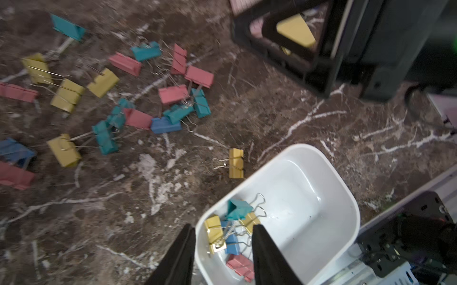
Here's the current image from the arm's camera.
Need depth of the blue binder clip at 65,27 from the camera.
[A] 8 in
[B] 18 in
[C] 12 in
C
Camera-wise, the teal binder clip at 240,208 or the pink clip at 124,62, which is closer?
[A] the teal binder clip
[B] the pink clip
A
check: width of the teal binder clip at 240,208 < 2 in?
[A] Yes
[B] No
A
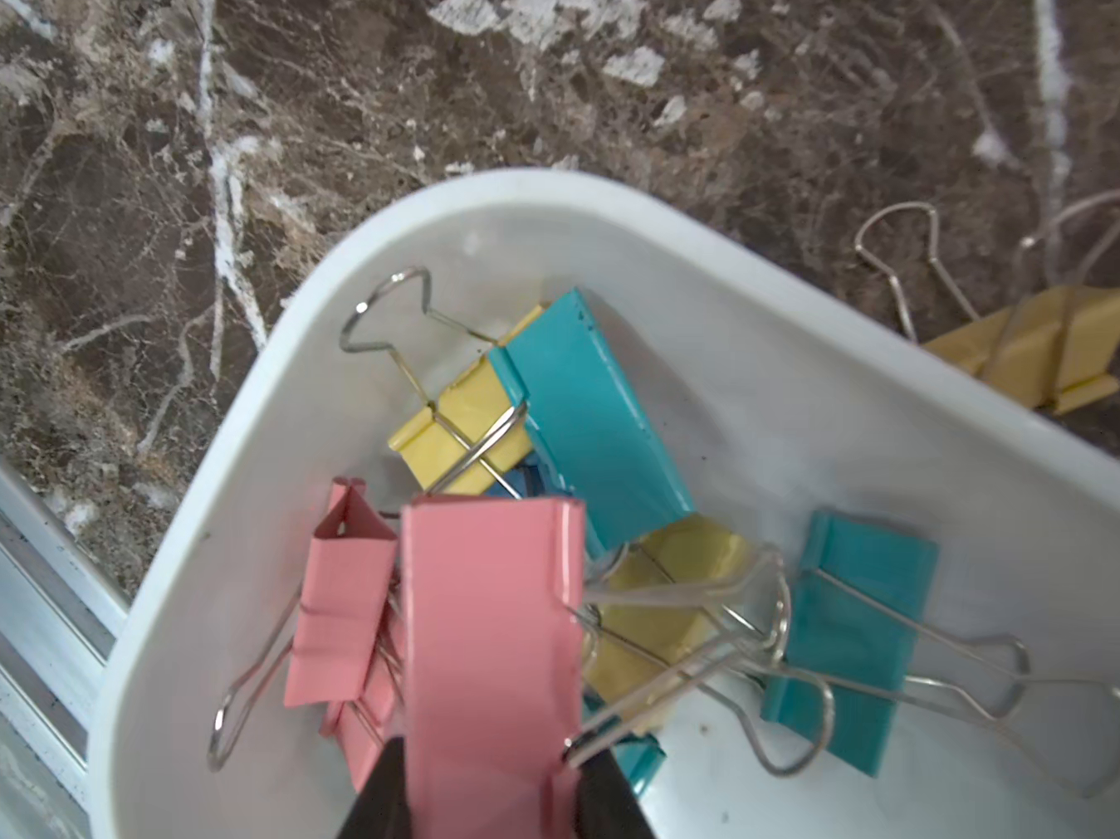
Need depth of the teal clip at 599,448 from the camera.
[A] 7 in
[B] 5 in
B
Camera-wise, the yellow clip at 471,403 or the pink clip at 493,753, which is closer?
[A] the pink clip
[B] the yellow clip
A
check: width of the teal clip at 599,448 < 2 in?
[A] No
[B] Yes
B
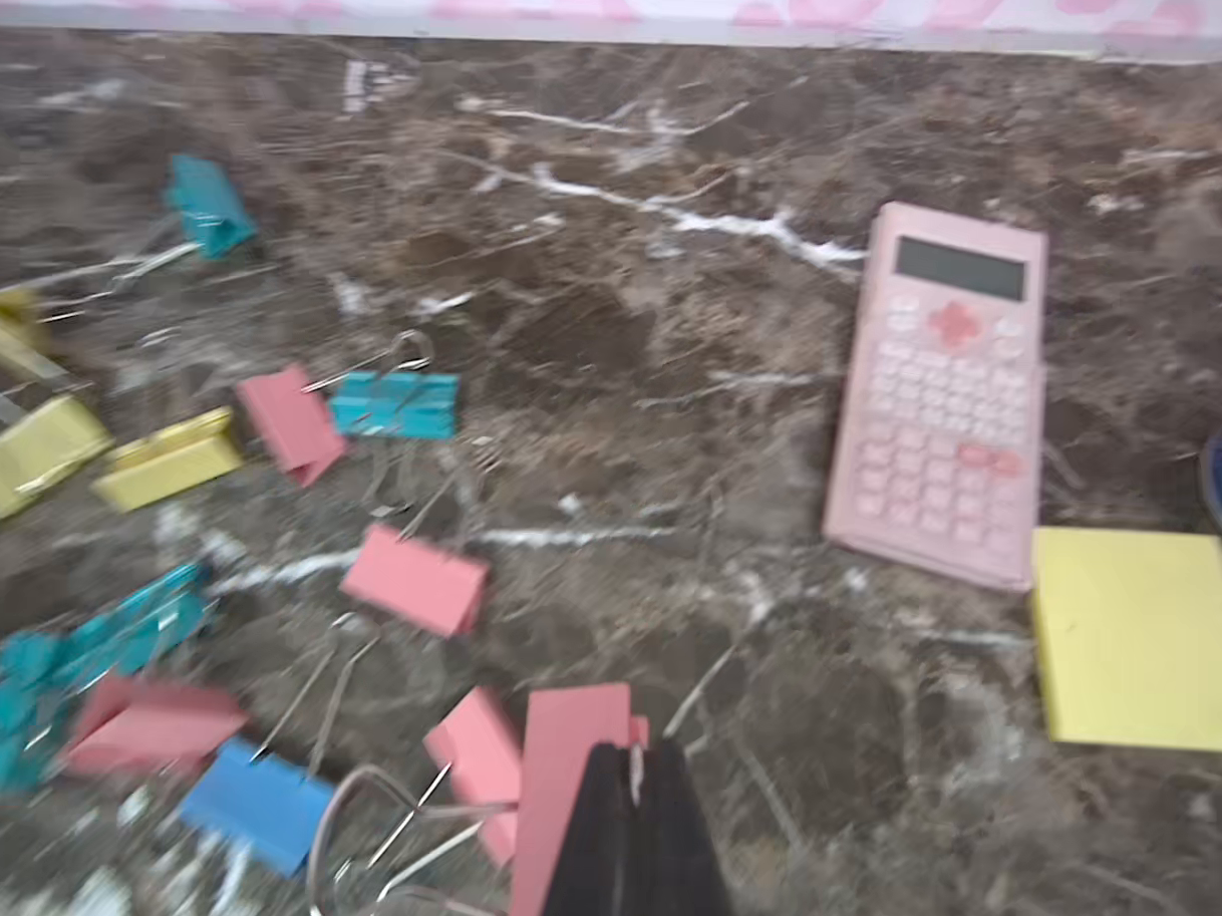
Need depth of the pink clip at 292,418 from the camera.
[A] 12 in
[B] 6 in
A
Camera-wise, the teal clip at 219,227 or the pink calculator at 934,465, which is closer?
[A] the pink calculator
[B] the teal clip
A
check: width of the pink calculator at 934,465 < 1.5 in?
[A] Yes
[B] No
B
